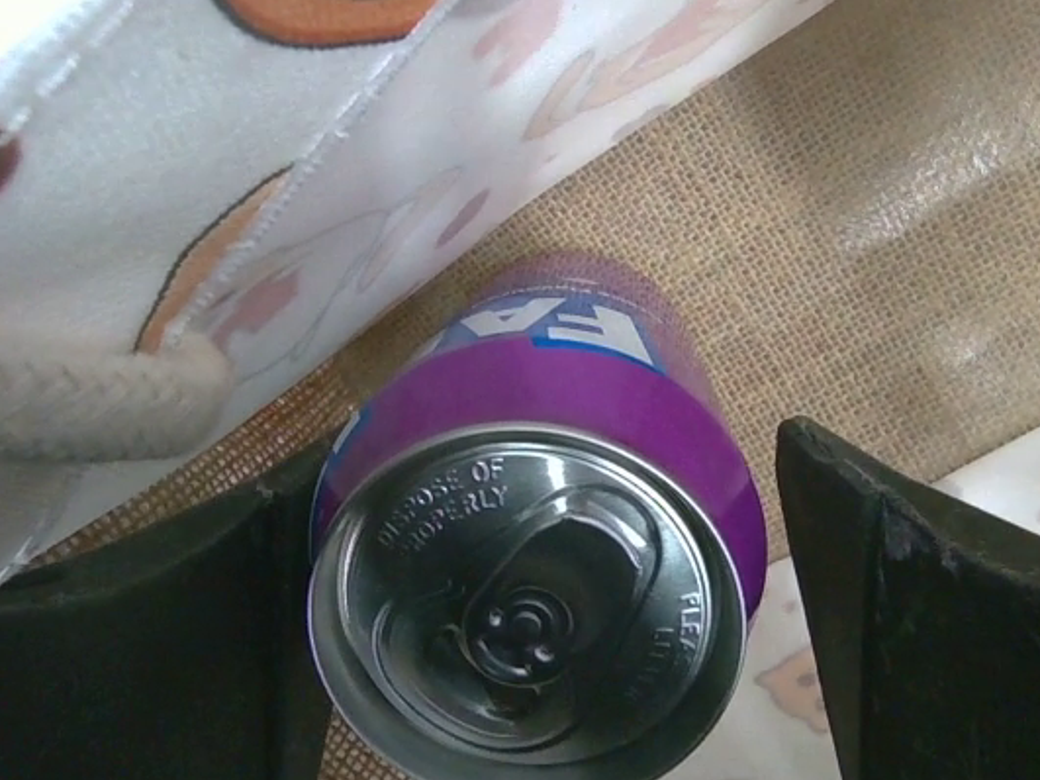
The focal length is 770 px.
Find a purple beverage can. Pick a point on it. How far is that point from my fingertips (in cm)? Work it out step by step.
Where the fingertips would meet: at (579, 433), depth ≈ 15.0 cm
Purple beverage can: at (539, 536), depth ≈ 9.0 cm
Ahead = object depth - fingertip depth = 9.0 - 15.0 = -6.0 cm
Right of the fingertips ≈ -0.4 cm
Down from the fingertips ≈ 0.6 cm
Total distance = √(ahead² + right² + down²) = √((-6.0)² + (-0.4)² + 0.6²) = 6.0 cm
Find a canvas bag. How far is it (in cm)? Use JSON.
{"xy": [945, 183], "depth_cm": 18.5}
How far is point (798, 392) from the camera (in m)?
0.199
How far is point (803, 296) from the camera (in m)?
0.193
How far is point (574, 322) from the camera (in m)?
0.115
